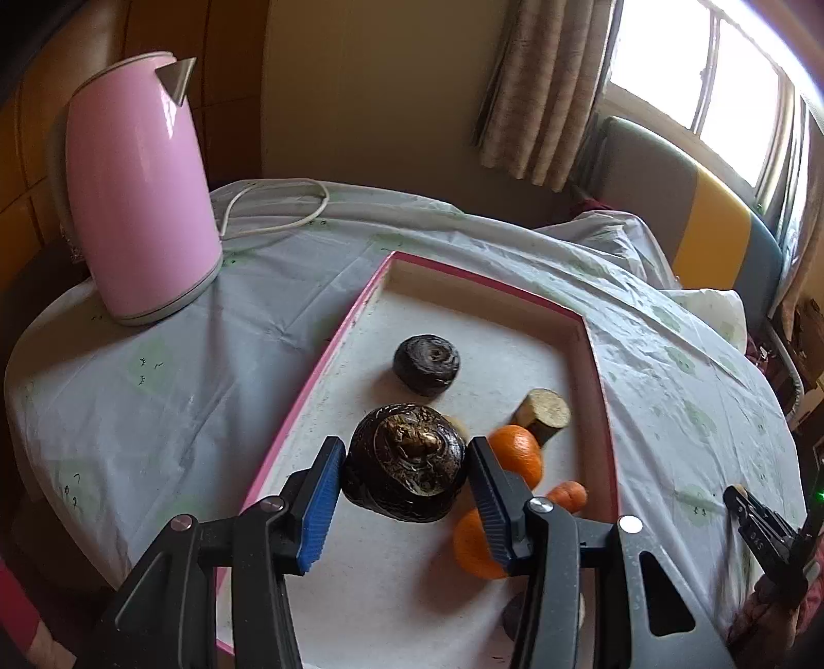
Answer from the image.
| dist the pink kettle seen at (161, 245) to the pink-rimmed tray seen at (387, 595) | 290 mm |
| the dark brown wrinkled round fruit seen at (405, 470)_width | 42 mm |
